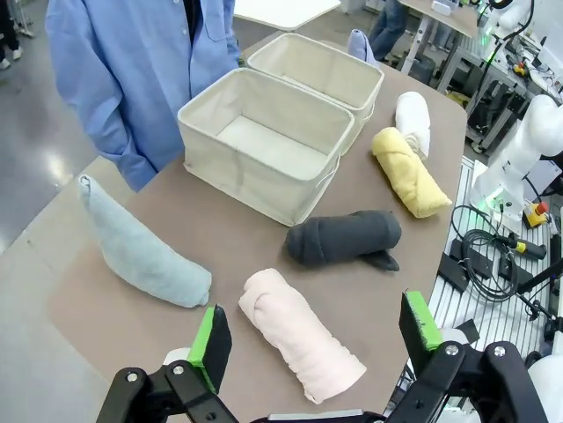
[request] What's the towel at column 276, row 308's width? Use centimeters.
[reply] About 7.2 centimeters, judging by the image.
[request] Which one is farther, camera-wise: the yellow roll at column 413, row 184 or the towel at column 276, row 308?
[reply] The yellow roll lies farther out.
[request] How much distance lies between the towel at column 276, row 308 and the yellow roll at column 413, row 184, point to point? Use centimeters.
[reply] ~38.9 centimeters
